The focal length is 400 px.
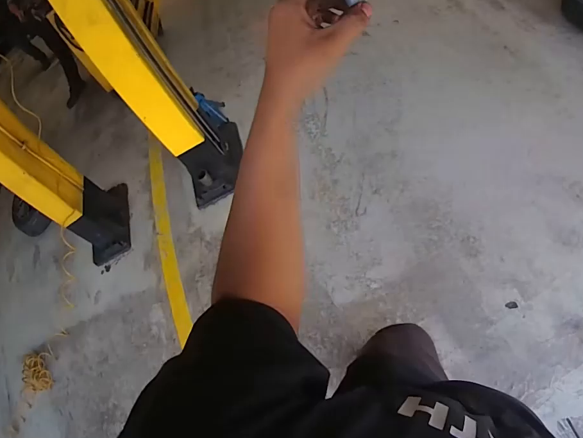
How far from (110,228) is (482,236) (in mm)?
1902

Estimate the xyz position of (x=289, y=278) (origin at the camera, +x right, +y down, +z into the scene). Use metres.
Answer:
(-0.004, 0.063, 0.419)

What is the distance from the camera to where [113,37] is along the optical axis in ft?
3.719

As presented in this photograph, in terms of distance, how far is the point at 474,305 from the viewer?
1364mm

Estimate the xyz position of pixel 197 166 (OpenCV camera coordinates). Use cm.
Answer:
(-45.8, -23.2, 185.7)

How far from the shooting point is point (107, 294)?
193.3 centimetres

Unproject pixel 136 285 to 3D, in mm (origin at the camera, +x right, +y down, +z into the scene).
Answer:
(-817, 357, 1916)

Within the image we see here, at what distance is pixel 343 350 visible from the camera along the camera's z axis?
4.812 feet

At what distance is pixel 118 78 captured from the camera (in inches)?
50.59

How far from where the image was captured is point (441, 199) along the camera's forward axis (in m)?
1.578

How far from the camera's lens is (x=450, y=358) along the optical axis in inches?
53.31

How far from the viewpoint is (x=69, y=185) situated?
176.9cm

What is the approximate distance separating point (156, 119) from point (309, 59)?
1.326 metres

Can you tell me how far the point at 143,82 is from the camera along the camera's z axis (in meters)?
1.328
